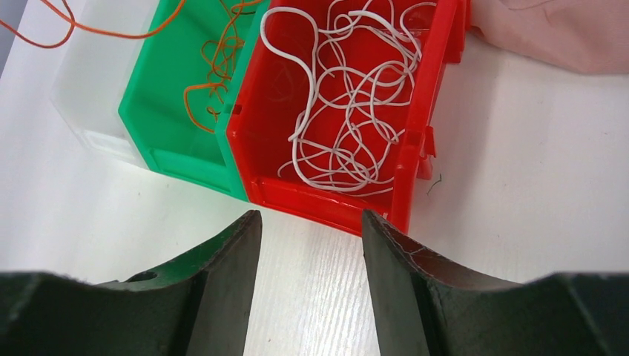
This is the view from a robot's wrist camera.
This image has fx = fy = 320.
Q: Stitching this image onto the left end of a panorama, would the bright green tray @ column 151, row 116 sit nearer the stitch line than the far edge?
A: no
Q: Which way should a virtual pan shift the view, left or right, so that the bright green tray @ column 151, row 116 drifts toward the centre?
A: left
